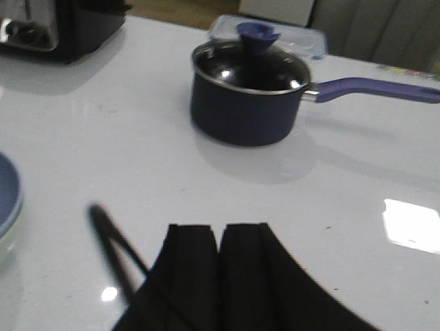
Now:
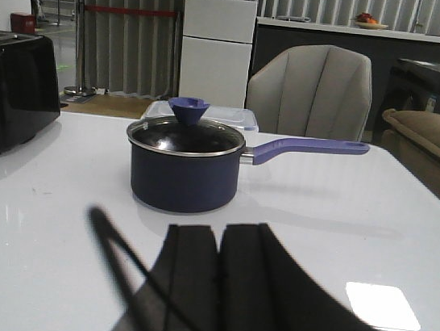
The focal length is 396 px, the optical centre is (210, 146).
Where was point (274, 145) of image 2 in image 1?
[341, 85]
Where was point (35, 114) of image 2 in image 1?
[101, 22]
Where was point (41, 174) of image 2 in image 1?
[107, 89]
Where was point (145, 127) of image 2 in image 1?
[210, 55]
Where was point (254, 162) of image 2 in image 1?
[316, 100]
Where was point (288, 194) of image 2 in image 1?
[347, 133]
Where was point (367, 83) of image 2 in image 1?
out of view
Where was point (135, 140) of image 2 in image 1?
[199, 68]
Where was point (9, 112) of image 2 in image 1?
[77, 23]
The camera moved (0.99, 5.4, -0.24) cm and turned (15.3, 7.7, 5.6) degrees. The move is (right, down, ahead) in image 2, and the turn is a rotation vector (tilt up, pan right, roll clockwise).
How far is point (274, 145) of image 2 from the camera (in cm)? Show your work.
Same point in image 1: (341, 85)
Lens distortion: small
Corrected for the turn = (341, 85) rotated by (-15.3, -7.7, -5.6) degrees = (282, 182)
Shift in y = 182 - 145 = 37 px
Pixels from centre = 182 - 146 = 36 px
Depth = (focal length * move down - pixels from centre * move ahead) / shift = (396 * 5.4 - 36 * (-0.24)) / 37 = (2138.4 - (-8.64)) / 37 = 2147.04 / 37 = 58.0 cm
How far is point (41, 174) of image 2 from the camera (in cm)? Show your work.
Same point in image 1: (107, 89)
Lens distortion: small
Corrected for the turn = (107, 89) rotated by (-15.3, -7.7, -5.6) degrees = (47, 209)
Shift in y = 209 - 174 = 35 px
Pixels from centre = 209 - 146 = 63 px
Depth = (focal length * move down - pixels from centre * move ahead) / shift = (396 * 5.4 - 63 * (-0.24)) / 35 = (2138.4 - (-15.12)) / 35 = 2153.52 / 35 = 61.5 cm
